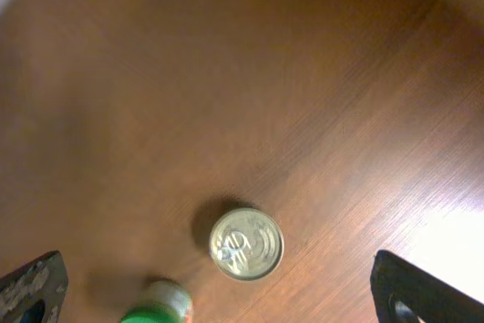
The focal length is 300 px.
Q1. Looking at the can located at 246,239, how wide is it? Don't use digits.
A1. Seventy-five millimetres

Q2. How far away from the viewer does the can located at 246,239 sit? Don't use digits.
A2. Three hundred eleven millimetres

